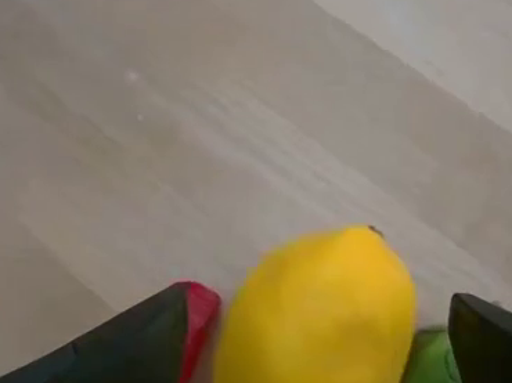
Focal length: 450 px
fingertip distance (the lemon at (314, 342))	10 mm.
